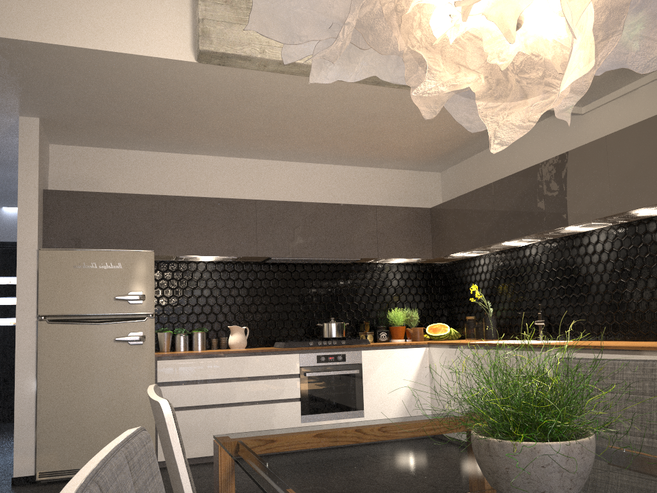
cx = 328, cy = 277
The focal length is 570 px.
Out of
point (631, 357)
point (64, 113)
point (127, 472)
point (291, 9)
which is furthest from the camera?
point (64, 113)

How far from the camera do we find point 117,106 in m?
4.19

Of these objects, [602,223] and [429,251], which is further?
[429,251]

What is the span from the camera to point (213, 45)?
11.2 feet

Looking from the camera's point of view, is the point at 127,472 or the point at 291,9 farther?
the point at 291,9

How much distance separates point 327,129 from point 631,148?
2342 millimetres

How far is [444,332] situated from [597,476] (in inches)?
176

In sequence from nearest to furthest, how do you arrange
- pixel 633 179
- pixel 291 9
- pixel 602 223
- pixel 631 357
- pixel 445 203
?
pixel 291 9, pixel 631 357, pixel 633 179, pixel 602 223, pixel 445 203

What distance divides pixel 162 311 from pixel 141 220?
855mm

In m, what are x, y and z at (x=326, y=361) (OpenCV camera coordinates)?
(-0.01, 0.74, 5.00)

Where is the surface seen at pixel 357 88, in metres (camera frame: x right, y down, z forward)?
(0.21, -1.34, 4.01)

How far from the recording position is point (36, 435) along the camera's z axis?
4.09 meters

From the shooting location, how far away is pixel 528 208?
14.5 feet

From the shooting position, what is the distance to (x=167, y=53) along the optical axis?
11.4ft

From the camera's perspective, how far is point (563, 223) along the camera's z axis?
4068 millimetres

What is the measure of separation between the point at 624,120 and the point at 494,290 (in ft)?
6.23

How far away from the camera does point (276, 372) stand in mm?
4827

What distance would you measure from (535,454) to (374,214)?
15.2ft

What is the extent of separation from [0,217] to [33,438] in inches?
164

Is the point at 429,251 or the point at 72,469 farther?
the point at 429,251

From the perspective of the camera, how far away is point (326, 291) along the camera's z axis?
569 centimetres

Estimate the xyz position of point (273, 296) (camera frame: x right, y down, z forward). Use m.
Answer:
(-0.54, 0.18, 5.49)

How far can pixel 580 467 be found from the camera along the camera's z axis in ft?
3.44
